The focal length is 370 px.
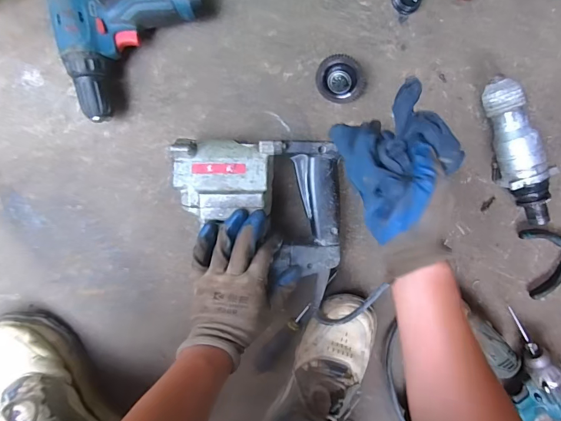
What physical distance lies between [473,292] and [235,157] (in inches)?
16.48

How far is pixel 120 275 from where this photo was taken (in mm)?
561

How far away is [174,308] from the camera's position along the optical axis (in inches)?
22.19

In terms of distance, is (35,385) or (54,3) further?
(35,385)

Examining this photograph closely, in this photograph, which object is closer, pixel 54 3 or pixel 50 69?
pixel 54 3

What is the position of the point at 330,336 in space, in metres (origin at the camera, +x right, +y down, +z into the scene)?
(0.072, 0.172, 0.512)

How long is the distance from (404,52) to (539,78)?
0.731ft

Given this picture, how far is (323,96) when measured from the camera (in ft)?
1.683

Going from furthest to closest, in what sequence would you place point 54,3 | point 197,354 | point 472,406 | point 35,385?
point 35,385
point 54,3
point 197,354
point 472,406

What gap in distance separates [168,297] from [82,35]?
1.160 feet

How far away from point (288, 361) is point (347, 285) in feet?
0.471

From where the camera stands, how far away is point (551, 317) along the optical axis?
56.4cm

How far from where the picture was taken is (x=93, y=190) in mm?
537

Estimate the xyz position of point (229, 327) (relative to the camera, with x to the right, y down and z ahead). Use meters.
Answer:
(-0.055, 0.134, 0.443)

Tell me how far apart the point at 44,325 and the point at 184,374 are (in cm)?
28.3

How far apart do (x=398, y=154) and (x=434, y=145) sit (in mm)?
37

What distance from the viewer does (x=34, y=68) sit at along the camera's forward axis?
511mm

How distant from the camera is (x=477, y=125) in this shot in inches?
20.64

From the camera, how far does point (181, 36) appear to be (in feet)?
1.656

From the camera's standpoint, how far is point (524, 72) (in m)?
0.519

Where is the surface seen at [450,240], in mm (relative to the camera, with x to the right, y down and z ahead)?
(268, 47, 556)

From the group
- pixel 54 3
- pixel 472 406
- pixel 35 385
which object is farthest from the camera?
pixel 35 385

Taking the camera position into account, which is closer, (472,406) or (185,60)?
(472,406)
